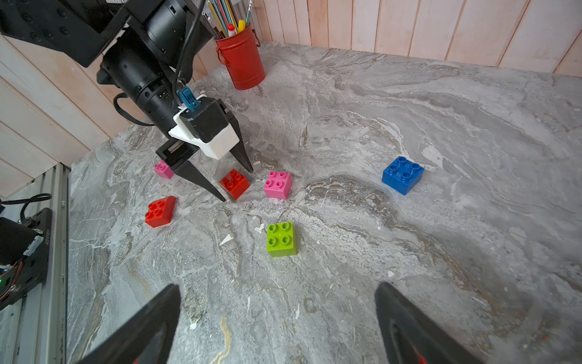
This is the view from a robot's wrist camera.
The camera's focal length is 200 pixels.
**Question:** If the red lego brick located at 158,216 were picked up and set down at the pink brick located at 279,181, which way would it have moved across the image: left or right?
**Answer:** Right.

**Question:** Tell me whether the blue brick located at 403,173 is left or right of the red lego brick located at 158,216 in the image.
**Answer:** Right.

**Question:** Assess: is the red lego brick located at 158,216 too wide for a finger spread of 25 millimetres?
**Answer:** Yes.

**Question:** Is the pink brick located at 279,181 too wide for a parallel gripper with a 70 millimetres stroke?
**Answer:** No.

